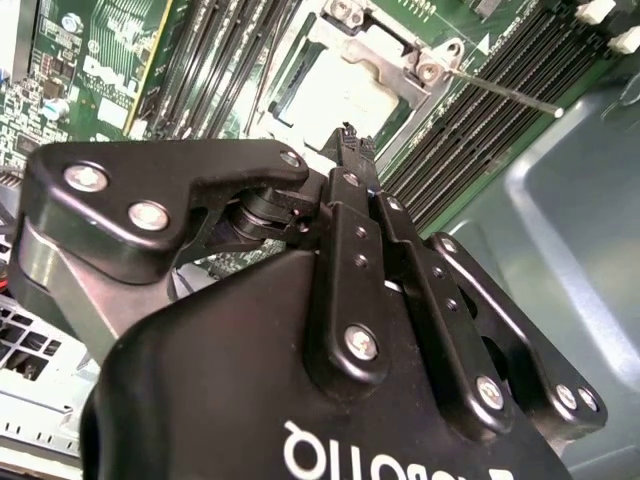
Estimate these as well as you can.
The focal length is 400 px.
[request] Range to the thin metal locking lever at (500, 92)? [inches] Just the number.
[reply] 5
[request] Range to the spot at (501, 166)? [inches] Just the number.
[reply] 8
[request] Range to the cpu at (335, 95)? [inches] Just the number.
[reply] 7
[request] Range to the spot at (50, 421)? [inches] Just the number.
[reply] 9
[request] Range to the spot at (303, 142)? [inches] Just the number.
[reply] 8
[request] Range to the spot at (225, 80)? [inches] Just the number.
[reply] 7
